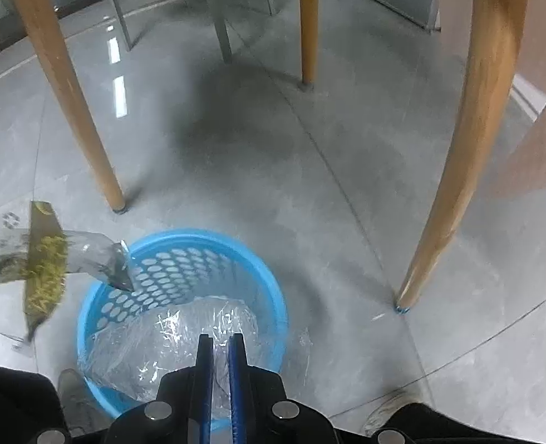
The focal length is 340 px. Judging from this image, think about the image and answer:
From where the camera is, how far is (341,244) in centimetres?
70.6

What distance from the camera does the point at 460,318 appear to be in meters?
0.62

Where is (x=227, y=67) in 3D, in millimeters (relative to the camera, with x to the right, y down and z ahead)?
(-129, -504, 1030)

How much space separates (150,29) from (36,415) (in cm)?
142.8

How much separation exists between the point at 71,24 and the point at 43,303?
1.89 m

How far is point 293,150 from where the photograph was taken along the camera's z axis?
83.7cm

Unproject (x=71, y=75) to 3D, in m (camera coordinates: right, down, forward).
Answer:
(-0.289, -0.233, 0.418)

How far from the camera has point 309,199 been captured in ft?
2.50

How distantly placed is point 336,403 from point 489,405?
34.2cm

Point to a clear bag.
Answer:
(175,333)

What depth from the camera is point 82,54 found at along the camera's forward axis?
1194 millimetres

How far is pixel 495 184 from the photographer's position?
2.590 ft

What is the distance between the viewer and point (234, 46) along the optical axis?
1.10 meters

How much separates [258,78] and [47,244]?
93.6 centimetres

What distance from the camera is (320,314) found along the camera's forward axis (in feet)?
2.08

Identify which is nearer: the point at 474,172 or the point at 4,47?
the point at 474,172

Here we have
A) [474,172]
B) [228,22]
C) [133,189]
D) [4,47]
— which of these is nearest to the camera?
[474,172]

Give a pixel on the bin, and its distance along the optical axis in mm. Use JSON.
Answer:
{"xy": [180, 266], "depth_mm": 495}

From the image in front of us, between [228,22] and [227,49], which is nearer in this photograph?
[227,49]
